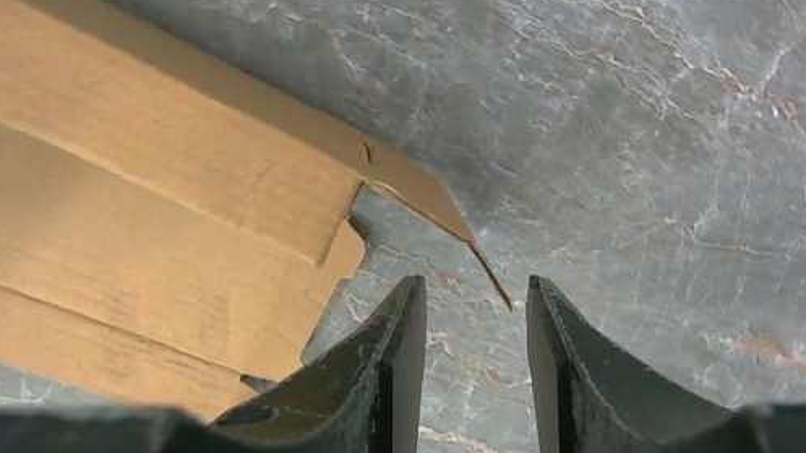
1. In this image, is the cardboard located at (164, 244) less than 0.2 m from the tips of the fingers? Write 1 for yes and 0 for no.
1
